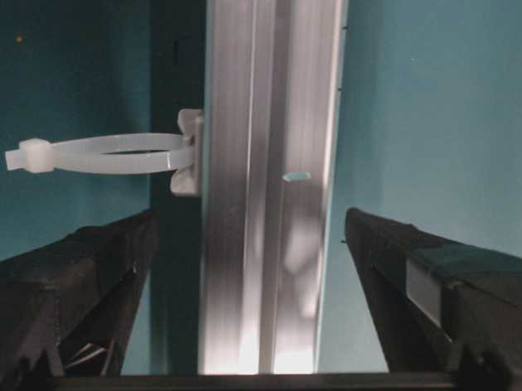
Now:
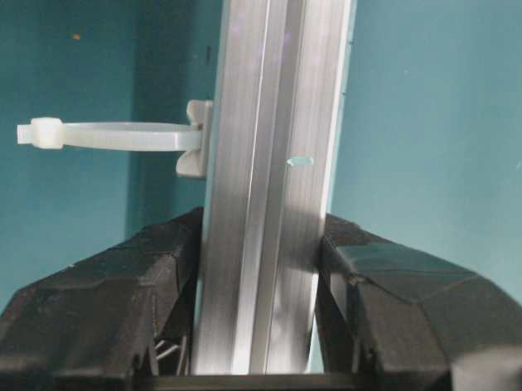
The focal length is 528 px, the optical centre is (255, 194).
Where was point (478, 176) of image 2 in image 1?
[516, 165]
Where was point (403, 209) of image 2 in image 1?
[431, 206]
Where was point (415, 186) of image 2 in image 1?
[444, 180]
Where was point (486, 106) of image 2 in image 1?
out of view
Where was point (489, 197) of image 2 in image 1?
out of view
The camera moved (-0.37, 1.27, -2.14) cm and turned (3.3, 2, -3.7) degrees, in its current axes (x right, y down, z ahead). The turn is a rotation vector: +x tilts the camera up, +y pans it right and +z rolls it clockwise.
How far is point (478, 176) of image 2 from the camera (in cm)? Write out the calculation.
Same point in image 1: (516, 165)
Lens distortion: small
With the camera's turn undone = (516, 165) rotated by (-3.3, -2, 3.7) degrees = (494, 212)
Disparity in y = 212 - 176 = 36 px
Pixels from centre = 212 - 194 = 18 px
Depth = (focal length * move down - pixels from centre * move ahead) / disparity = (528 * 1.27 - 18 * (-2.14)) / 36 = (670.56 - (-38.52)) / 36 = 709.08 / 36 = 19.7 cm
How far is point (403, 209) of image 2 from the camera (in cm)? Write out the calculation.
Same point in image 1: (431, 206)
Lens distortion: small
With the camera's turn undone = (431, 206) rotated by (-3.3, -2, 3.7) degrees = (409, 247)
Disparity in y = 247 - 209 = 38 px
Pixels from centre = 247 - 194 = 53 px
Depth = (focal length * move down - pixels from centre * move ahead) / disparity = (528 * 1.27 - 53 * (-2.14)) / 38 = (670.56 - (-113.42)) / 38 = 783.98 / 38 = 20.6 cm
